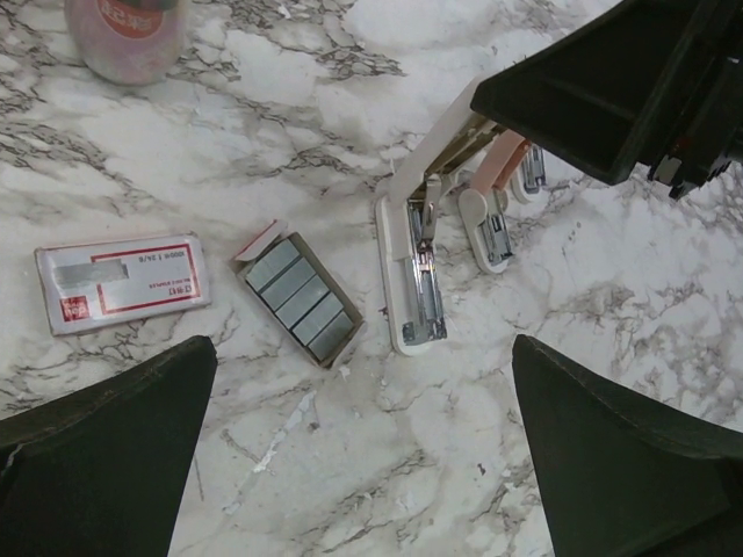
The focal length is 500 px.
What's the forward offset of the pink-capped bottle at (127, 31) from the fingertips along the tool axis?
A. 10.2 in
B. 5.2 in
B
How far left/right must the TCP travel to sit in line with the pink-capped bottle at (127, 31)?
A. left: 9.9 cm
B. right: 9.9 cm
A
